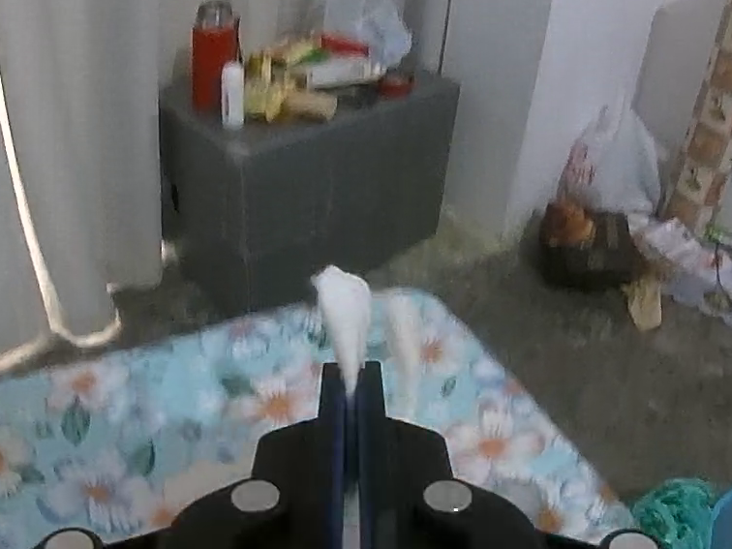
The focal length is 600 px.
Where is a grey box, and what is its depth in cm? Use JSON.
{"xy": [265, 202], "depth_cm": 98.1}
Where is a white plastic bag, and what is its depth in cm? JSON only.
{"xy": [610, 167], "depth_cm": 140.4}
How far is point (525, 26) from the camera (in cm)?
117.3
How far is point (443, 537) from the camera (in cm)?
7.4
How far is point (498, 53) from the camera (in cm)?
125.3
